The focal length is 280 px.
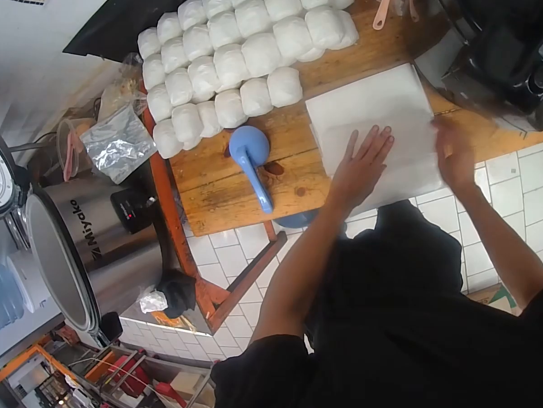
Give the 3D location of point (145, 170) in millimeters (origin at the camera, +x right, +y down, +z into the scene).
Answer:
(-363, -82, 731)

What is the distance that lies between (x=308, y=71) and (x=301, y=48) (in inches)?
2.96

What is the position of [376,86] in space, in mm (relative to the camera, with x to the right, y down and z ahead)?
(220, -256, 535)

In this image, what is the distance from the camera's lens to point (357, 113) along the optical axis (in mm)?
566

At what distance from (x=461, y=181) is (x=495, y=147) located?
0.193 m

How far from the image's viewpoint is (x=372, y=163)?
20.85 inches

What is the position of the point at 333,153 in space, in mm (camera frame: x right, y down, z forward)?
(138, -113, 606)

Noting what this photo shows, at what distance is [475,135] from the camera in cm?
48.1

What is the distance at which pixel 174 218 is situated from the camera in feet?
2.627

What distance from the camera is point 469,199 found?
1.306 feet

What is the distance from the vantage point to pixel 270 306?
1.157ft

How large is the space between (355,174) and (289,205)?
19.6 centimetres

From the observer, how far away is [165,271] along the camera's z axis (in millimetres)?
763

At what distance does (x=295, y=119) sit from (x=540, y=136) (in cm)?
62.1

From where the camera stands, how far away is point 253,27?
531 millimetres

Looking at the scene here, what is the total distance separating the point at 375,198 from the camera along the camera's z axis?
1.960 ft

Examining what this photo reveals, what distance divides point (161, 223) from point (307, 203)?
0.413 metres

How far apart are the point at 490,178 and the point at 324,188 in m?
1.125
